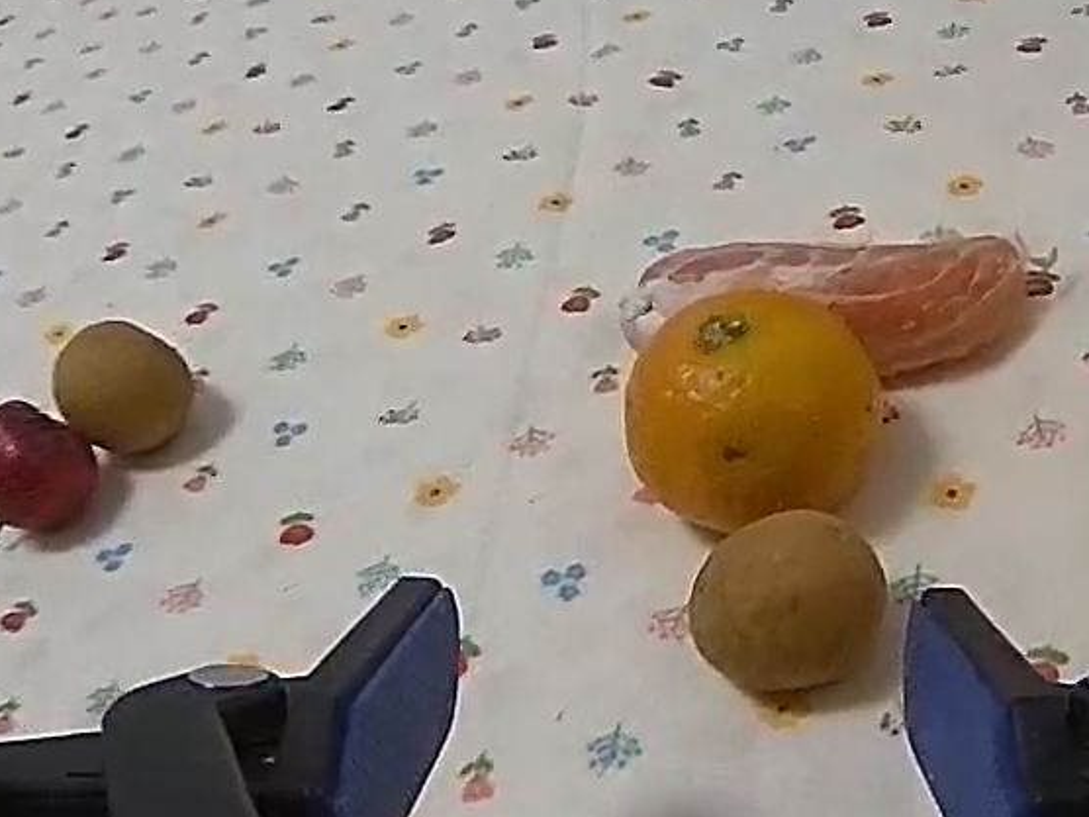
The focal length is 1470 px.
Q: Please report the distance between the lens and the greenish-brown round fruit at pixel (792, 592). I need it in cm.
A: 19.5 centimetres
Q: Please report the distance between the lens and the peeled citrus segment at pixel (923, 308). I need it in cm.
A: 24.5 centimetres
Q: How wide must the gripper open to fit around the greenish-brown round fruit at pixel (792, 592), in cm?
A: 2.8 centimetres
